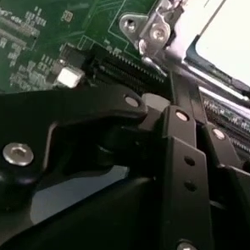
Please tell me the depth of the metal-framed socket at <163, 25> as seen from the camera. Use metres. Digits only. 0.142
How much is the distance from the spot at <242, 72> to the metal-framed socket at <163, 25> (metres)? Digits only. 0.042
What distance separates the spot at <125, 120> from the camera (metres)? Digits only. 0.110
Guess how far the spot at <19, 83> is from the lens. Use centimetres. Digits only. 17.2
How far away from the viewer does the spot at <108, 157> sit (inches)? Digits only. 4.4
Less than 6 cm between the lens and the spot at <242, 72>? No
